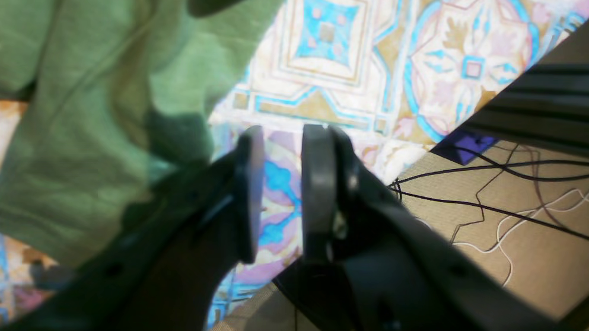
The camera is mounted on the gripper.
The surface at (459,201) appears at a camera distance of 121.7 cm.
The range from the camera to the surface at (30,137) is 12.6 cm.
The surface at (576,6) lies at roughly 18.4 cm from the camera.
In this image, the depth of the surface at (554,268) is roughly 145.3 cm.
